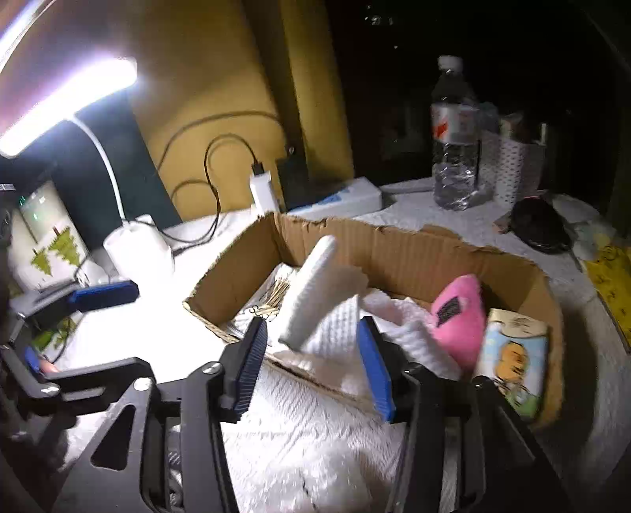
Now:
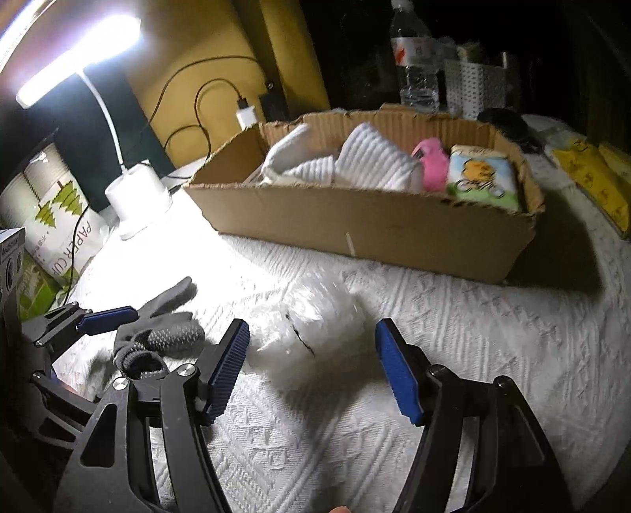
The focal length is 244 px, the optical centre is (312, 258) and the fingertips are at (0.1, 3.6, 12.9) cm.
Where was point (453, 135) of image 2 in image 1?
[494, 271]
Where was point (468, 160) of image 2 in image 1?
[506, 343]
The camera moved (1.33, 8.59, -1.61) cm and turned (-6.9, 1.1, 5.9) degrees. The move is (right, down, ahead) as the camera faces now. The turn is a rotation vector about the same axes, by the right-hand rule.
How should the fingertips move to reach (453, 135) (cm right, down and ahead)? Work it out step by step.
Same point in image 1: (494, 271)
Lens distortion: too large to triangulate
Depth by eye ~ 16.9 cm
Right of the camera ~ 12.5 cm
Down from the camera ~ -10.9 cm
Offset = (right, down, depth) - fingertips = (12.5, -10.9, 16.9) - (0.1, 3.6, 12.9) = (12.4, -14.5, 4.0) cm
Would closing now pinch that exact spot? no
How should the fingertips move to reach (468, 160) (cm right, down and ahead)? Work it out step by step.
Same point in image 1: (506, 343)
Lens distortion: too large to triangulate
Depth by eye ~ 12.2 cm
Right of the camera ~ 9.9 cm
Down from the camera ~ -6.2 cm
Offset = (right, down, depth) - fingertips = (9.9, -6.2, 12.2) - (0.1, 3.6, 12.9) = (9.8, -9.8, -0.7) cm
Would closing now pinch that exact spot? no
